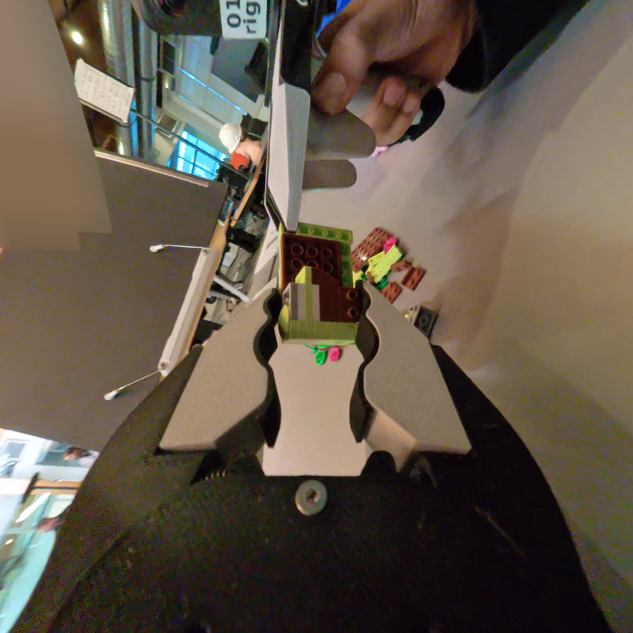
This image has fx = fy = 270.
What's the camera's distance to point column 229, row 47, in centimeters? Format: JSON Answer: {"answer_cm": 441.7}
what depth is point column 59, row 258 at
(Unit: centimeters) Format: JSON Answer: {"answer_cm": 41.9}
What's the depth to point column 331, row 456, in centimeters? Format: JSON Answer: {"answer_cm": 22.2}
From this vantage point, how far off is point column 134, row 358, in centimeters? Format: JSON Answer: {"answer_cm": 40.3}
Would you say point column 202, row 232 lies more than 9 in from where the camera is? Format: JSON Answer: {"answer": true}
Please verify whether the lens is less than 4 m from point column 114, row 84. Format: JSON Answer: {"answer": true}
